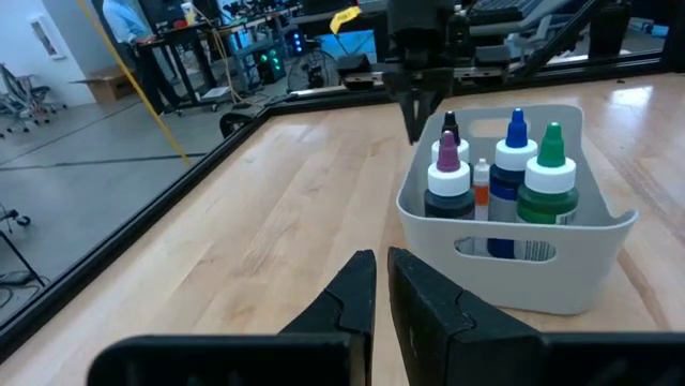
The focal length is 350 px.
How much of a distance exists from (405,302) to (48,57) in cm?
652.0

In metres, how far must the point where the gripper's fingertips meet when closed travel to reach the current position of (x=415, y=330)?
0.034

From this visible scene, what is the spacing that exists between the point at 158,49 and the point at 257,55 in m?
1.055

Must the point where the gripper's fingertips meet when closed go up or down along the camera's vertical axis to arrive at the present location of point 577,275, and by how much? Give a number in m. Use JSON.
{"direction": "down", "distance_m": 0.029}

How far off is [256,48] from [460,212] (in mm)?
4142

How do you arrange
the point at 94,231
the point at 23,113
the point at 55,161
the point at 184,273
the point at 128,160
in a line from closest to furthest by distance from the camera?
1. the point at 184,273
2. the point at 94,231
3. the point at 128,160
4. the point at 55,161
5. the point at 23,113

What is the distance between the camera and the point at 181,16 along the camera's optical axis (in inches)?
140.06

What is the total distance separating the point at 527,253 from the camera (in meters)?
0.228

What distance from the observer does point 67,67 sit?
4855 millimetres

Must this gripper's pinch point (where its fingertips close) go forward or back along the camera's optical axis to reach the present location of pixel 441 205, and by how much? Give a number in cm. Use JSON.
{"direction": "forward", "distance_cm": 13.0}

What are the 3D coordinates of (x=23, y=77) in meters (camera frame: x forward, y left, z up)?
(4.781, 4.480, 1.654)

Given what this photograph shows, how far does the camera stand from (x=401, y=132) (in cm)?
54.9

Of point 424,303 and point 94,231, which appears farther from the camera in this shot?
point 94,231

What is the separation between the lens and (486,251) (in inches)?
9.75

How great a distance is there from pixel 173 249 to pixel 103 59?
6194mm

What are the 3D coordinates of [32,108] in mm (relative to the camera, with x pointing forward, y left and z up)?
(4817, 4386, 1233)

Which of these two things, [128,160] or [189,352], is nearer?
[189,352]

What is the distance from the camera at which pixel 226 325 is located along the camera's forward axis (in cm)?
28.4

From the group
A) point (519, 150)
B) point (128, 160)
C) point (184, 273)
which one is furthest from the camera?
point (128, 160)

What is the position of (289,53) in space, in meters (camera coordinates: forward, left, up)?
(4.083, 0.657, 1.695)

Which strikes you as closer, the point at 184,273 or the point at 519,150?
the point at 519,150

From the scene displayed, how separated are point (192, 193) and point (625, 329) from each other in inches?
19.66

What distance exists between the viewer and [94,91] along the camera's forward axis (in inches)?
198.42

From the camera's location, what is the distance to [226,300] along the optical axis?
308mm

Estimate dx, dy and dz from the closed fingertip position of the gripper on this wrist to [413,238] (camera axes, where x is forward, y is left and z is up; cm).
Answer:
(13.2, -3.8, -1.0)

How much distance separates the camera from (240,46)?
3755 mm

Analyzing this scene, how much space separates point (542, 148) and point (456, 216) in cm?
6.8
